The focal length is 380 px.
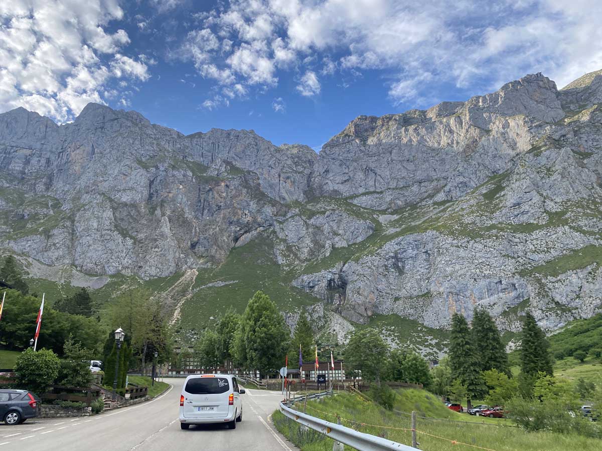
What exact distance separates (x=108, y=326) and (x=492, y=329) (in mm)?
68705

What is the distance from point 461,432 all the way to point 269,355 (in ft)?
160

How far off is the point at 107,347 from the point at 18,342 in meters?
22.4

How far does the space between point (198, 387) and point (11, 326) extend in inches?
1659

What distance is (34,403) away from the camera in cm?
1883

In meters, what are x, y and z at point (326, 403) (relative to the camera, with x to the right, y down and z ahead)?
(1.89, 13.00, 27.64)

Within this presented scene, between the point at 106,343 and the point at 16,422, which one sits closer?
the point at 16,422

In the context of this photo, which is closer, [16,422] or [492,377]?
[16,422]

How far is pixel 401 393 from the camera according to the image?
52.2 m

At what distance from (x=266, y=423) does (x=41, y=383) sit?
13634 millimetres

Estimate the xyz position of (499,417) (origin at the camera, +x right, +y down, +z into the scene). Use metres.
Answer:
(25.55, 24.71, 48.69)

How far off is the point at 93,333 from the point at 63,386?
33567mm

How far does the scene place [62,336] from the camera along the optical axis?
152 ft

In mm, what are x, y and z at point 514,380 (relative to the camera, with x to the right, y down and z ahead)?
(34685, 25148, 61438)

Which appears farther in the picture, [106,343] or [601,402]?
[106,343]

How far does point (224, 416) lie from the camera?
49.8 ft

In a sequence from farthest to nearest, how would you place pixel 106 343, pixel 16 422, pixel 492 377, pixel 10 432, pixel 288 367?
pixel 288 367
pixel 492 377
pixel 106 343
pixel 16 422
pixel 10 432

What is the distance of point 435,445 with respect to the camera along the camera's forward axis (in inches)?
449

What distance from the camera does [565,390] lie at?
41719 millimetres

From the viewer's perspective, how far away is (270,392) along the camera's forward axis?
49500mm

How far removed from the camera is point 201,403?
15148 millimetres

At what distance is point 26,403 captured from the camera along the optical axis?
1852 cm

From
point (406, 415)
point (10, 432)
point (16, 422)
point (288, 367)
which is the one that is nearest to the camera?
point (10, 432)
